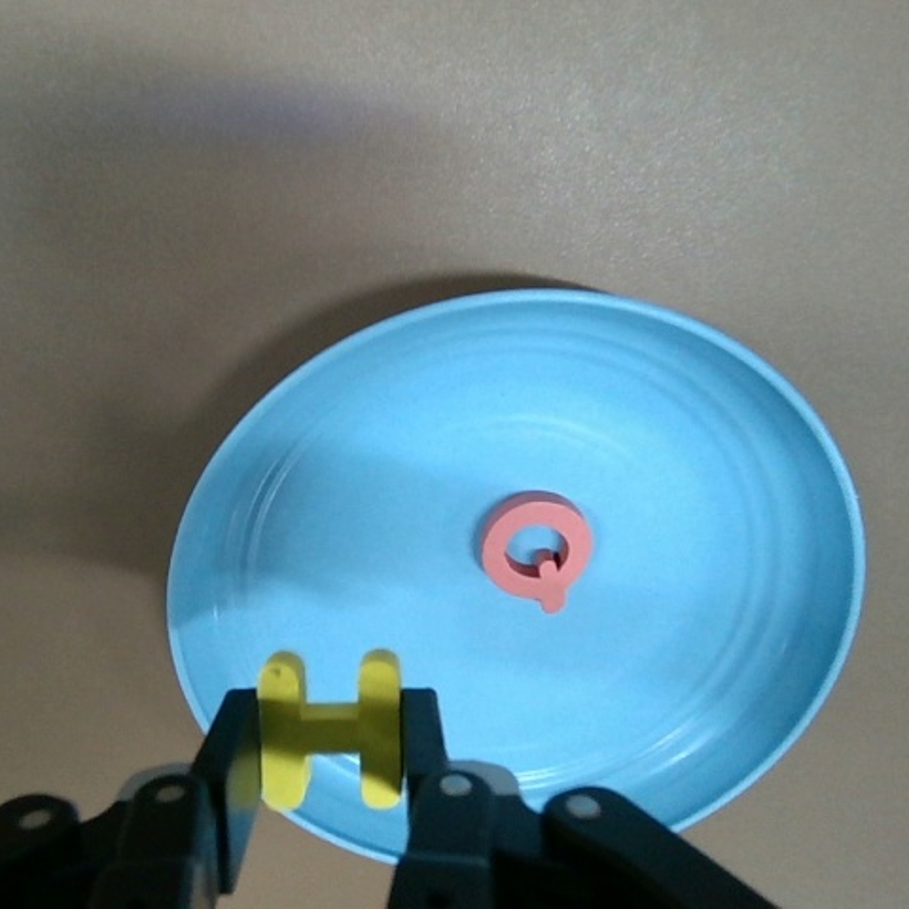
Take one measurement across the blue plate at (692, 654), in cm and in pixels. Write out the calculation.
Physical size ≈ 18.6 cm
Edge pixels: (210, 464), (856, 619)
Size in the image = √((856 − 210)² + (619 − 464)²) = 664 px
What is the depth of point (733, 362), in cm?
18.5
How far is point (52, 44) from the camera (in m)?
0.174
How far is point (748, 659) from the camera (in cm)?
22.9
